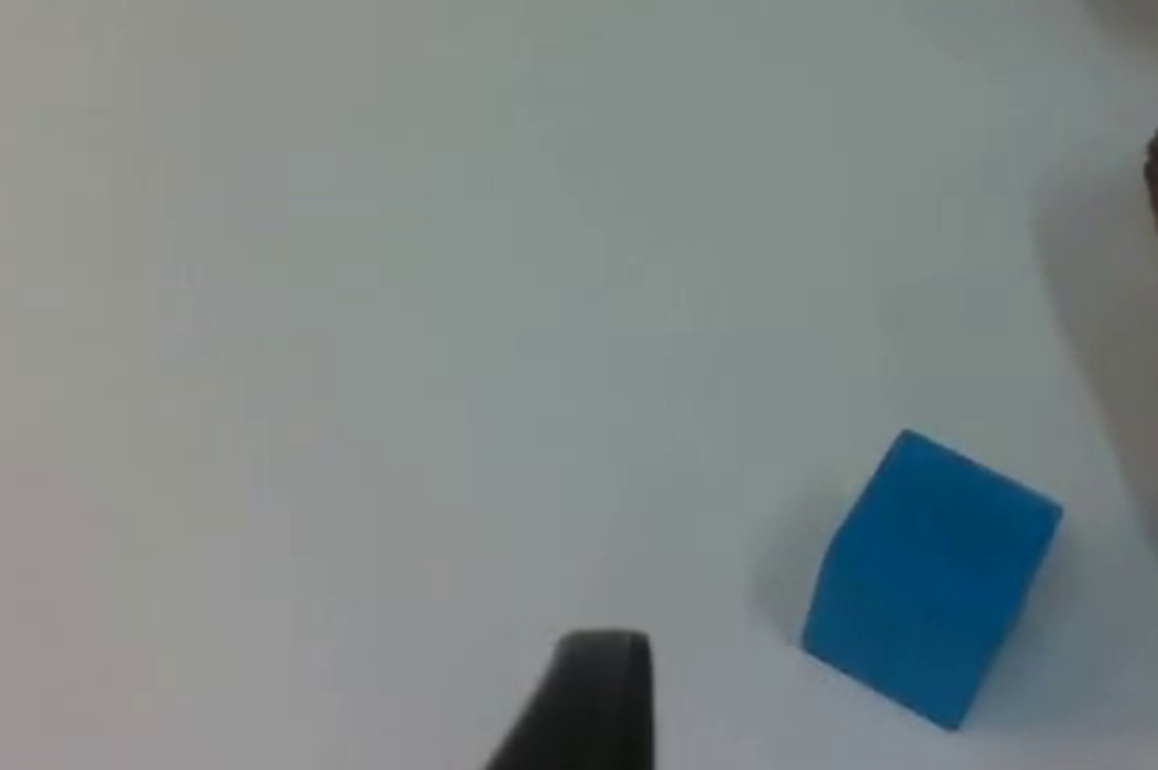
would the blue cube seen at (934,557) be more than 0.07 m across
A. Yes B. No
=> B.
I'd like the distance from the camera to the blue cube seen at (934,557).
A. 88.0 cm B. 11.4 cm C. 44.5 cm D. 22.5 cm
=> C.
